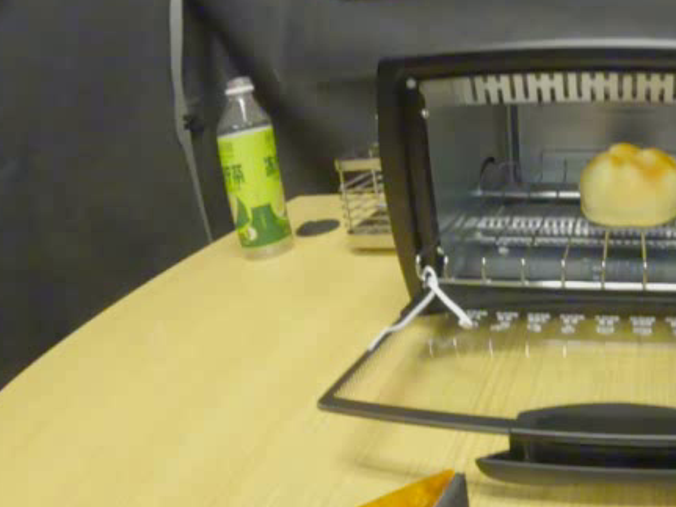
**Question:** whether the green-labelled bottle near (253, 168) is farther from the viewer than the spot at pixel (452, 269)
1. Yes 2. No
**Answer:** 1

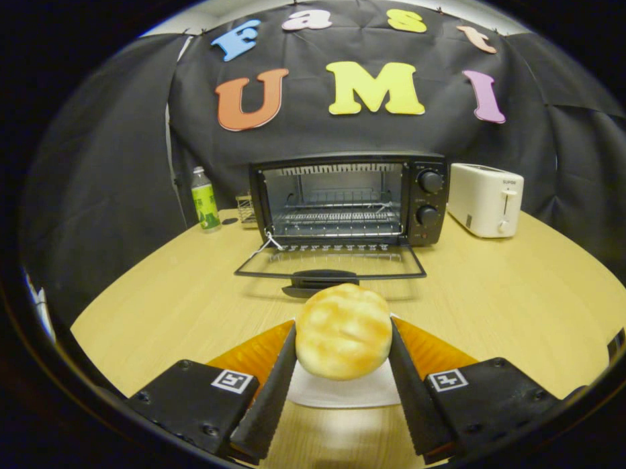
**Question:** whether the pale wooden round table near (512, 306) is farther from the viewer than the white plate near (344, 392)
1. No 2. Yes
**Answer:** 2

